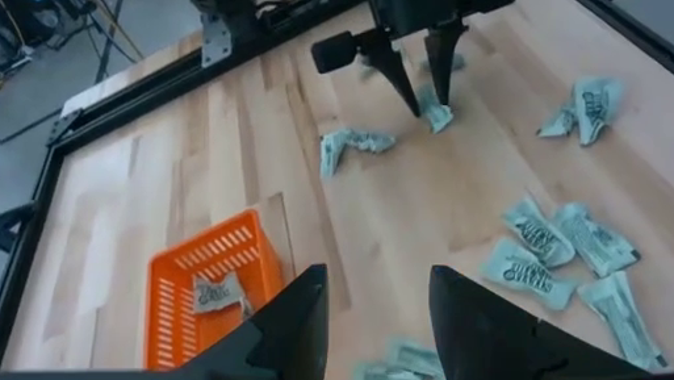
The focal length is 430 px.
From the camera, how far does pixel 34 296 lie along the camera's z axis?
0.502m

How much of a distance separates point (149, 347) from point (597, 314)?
0.320m

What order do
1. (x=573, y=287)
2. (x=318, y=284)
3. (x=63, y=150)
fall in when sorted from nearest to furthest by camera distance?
(x=318, y=284) → (x=573, y=287) → (x=63, y=150)

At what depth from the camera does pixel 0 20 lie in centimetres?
353.7

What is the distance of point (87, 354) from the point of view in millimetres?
417

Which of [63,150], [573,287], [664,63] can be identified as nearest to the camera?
[573,287]

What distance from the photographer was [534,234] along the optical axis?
1.017 feet

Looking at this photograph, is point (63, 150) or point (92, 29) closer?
point (63, 150)

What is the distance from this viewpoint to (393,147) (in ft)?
1.392

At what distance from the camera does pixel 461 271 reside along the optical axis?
0.322 meters

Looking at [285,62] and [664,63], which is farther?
[285,62]

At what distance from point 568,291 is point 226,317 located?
0.275 m

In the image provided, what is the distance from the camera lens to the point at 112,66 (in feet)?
9.958

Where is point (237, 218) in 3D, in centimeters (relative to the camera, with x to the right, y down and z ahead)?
(-8.6, 2.5, 36.6)

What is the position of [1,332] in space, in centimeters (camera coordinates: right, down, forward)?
(-38.1, 16.1, 47.5)

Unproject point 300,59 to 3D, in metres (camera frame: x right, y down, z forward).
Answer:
(-0.050, -0.175, 0.583)

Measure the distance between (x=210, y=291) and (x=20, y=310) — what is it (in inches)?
11.32

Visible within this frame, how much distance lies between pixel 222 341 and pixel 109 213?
0.550 metres

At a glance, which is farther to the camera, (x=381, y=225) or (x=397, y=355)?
(x=381, y=225)

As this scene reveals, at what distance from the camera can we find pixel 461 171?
1.235ft

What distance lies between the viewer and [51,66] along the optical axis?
347.2 cm

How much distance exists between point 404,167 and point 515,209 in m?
0.115

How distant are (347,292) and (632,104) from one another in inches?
11.13
